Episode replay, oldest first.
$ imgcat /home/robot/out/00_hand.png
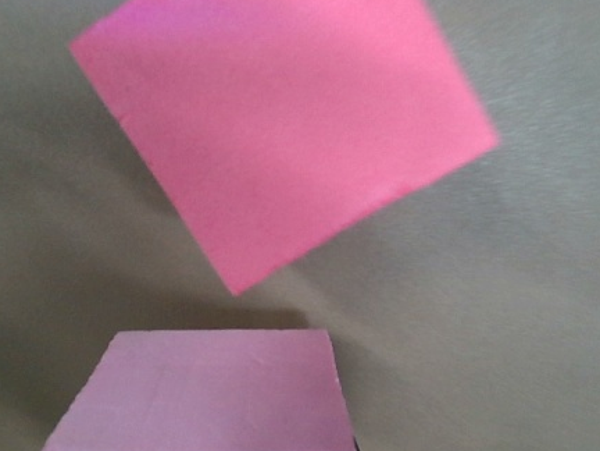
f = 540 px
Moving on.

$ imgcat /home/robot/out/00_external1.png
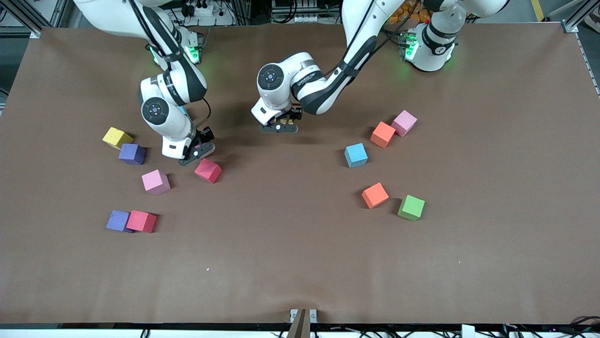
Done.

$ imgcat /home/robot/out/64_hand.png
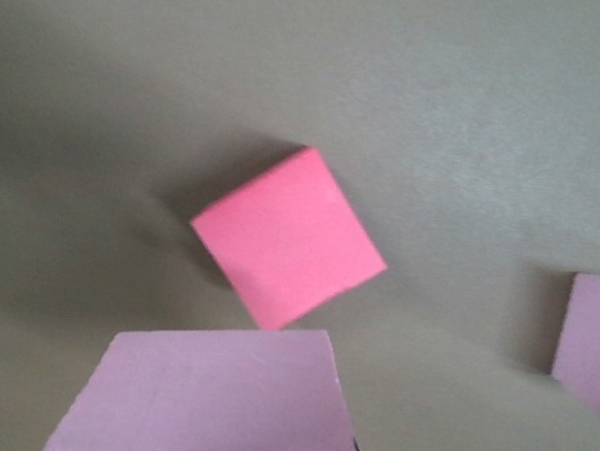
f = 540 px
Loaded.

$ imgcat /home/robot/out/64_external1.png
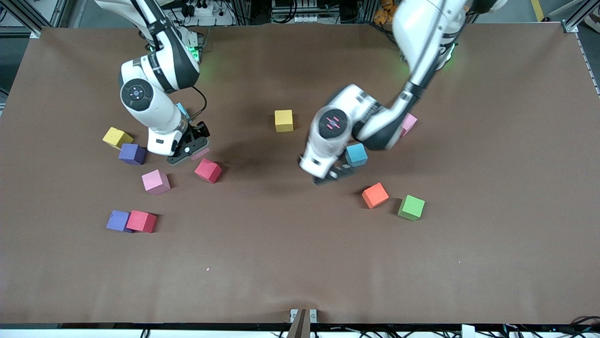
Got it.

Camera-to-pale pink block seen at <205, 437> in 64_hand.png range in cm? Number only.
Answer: 10.0
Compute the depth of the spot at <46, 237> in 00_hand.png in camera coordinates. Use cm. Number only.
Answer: 16.5
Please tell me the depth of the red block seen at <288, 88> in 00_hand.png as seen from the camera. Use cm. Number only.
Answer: 9.7
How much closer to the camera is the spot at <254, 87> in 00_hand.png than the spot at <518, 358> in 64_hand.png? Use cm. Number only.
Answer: 20.0
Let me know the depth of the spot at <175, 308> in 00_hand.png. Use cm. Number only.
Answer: 17.1
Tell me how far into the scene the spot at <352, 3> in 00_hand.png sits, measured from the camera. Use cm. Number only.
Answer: 9.4
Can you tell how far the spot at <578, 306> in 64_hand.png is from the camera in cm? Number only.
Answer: 28.4
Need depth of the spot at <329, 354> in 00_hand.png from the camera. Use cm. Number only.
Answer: 13.4
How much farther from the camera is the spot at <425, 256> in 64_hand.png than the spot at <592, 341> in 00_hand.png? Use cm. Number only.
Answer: 11.1
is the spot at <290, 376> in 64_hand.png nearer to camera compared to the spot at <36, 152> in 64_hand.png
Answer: Yes.
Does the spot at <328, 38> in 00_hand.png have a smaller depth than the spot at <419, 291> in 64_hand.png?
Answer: Yes.
